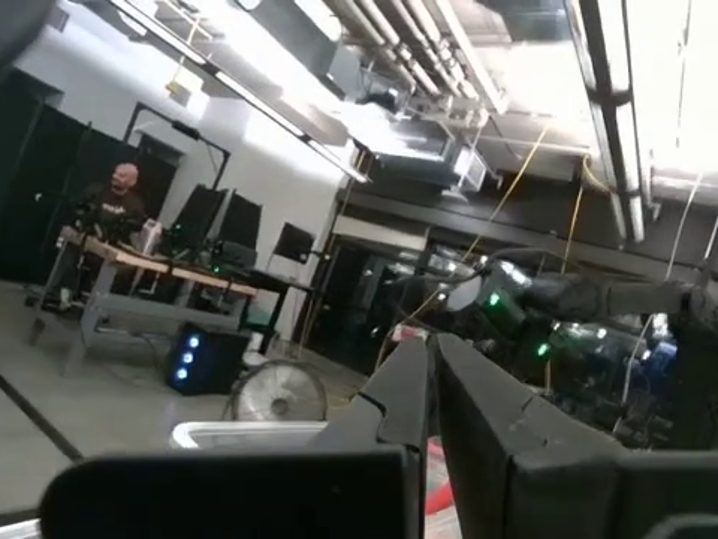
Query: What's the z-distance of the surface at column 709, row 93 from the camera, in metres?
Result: The surface at column 709, row 93 is at a depth of 2.90m.
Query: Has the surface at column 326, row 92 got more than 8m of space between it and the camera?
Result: no
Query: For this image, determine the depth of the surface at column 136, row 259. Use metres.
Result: The surface at column 136, row 259 appears at a camera distance of 3.33m.
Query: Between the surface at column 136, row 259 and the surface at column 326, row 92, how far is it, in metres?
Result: A straight line from the surface at column 326, row 92 to the surface at column 136, row 259 would be 2.12m long.
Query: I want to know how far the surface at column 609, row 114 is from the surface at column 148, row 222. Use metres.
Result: As the crow flies, the surface at column 609, row 114 to the surface at column 148, row 222 is 3.02m.
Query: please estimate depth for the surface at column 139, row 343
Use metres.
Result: Seen from the camera, the surface at column 139, row 343 lies at a depth of 4.24m.
